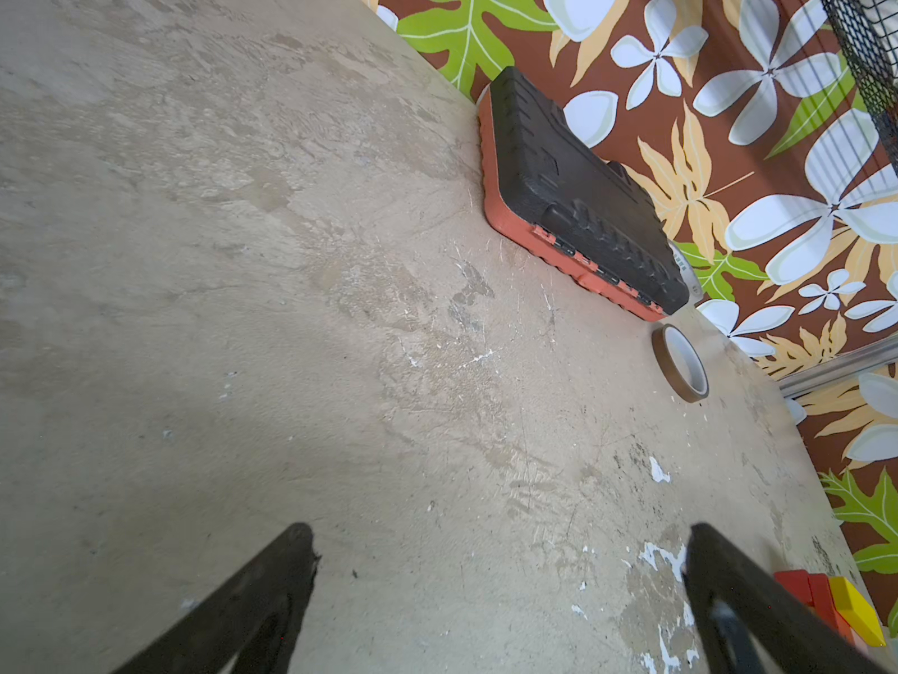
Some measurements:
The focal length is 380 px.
**If a robot asked for the rightmost of the tape roll seen at (691, 389) and the yellow block seen at (856, 609) picked the tape roll seen at (691, 389), did it make a mistake?**
yes

**Starting at the middle of the photo, does the path to the tape roll seen at (691, 389) head towards or away from the right border?**
towards

**Reading the photo as a north-up map, which of the tape roll seen at (691, 389) or the yellow block seen at (856, 609) would you reach first when walking in from its southern edge?**
the yellow block

